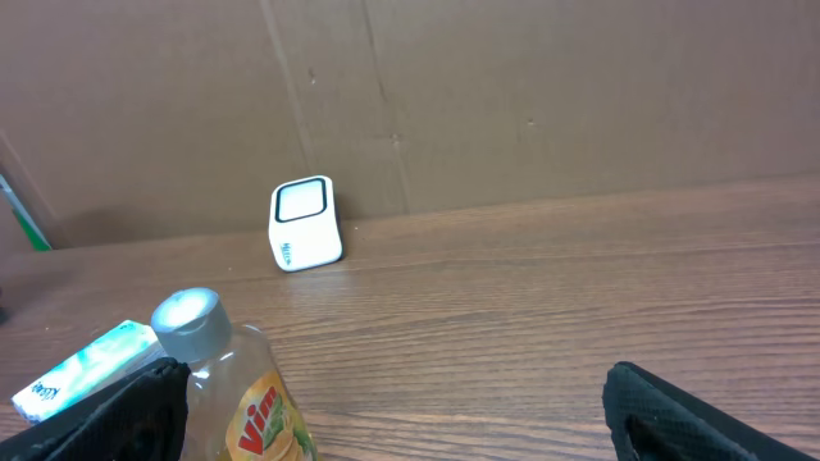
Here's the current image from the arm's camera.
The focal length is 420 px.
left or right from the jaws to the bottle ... left
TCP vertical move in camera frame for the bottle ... down
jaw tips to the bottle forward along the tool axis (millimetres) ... 76
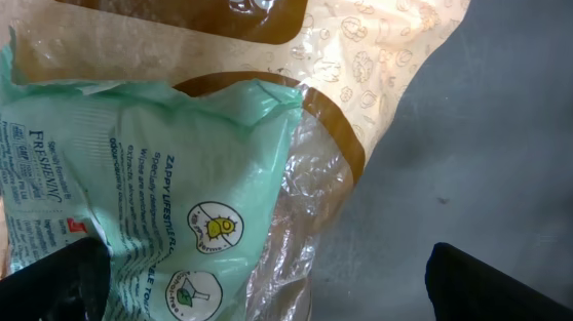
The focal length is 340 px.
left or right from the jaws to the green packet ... left
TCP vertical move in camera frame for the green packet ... up
